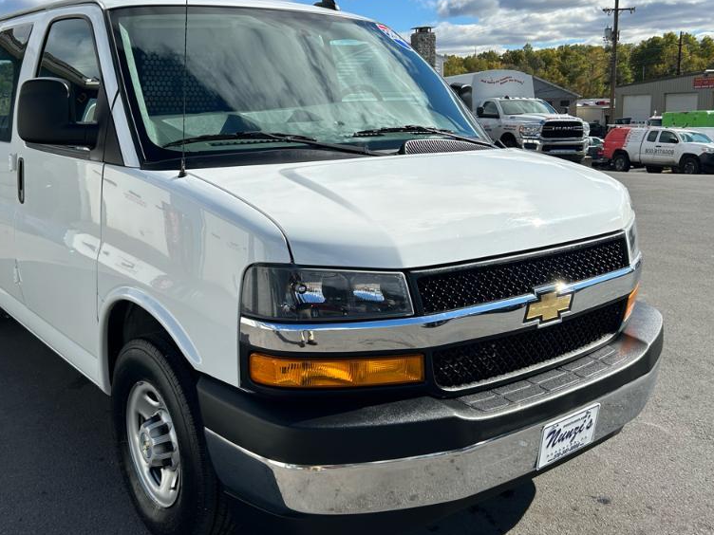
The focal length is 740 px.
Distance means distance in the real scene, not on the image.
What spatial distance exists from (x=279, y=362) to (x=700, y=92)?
7653cm

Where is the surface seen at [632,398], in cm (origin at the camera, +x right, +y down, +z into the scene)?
(102, 49, 282)

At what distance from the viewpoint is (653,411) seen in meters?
4.26

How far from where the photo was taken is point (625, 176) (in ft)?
80.8

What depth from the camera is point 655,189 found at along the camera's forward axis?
17995 mm

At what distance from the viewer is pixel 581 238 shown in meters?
2.66

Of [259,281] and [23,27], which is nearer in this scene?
[259,281]

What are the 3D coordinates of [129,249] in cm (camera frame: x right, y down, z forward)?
(-86, -7, 274)

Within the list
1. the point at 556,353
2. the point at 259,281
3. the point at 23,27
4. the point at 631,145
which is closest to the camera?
the point at 259,281

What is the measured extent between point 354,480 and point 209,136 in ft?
4.81

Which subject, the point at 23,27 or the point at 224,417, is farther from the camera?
the point at 23,27

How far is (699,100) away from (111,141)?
250ft

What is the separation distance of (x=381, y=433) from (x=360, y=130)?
61.7 inches

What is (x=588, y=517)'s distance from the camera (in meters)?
3.16

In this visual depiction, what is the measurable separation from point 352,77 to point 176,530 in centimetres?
217

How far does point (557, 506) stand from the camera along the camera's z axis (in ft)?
10.6

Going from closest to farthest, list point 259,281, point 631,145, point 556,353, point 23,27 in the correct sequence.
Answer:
point 259,281 < point 556,353 < point 23,27 < point 631,145

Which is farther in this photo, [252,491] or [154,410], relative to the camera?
[154,410]

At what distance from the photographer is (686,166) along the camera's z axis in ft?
92.8

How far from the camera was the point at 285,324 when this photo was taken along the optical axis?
214 centimetres

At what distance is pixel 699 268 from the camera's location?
8.11 m

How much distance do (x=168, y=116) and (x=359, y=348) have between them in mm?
1352

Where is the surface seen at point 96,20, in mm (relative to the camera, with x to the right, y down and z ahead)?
(-1118, -1061, 3091)
